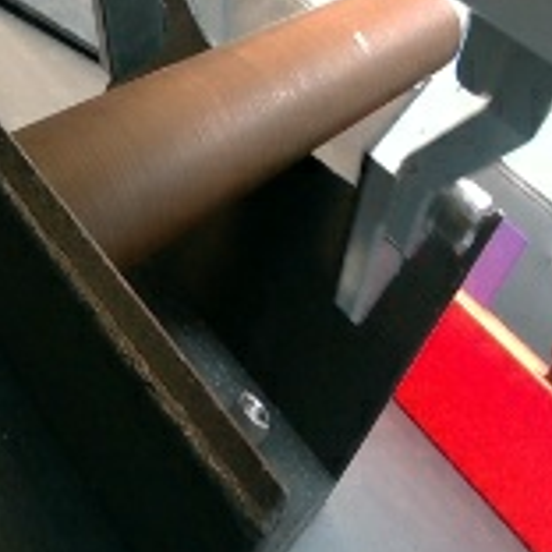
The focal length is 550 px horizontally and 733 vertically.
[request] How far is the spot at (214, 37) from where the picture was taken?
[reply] 59.6 cm.
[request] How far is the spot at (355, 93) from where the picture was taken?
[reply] 15.6 cm.
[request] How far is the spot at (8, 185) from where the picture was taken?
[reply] 7.5 cm.
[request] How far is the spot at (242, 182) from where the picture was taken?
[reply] 12.6 cm.
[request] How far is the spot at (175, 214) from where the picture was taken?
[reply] 11.3 cm.
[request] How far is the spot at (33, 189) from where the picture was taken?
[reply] 7.5 cm.
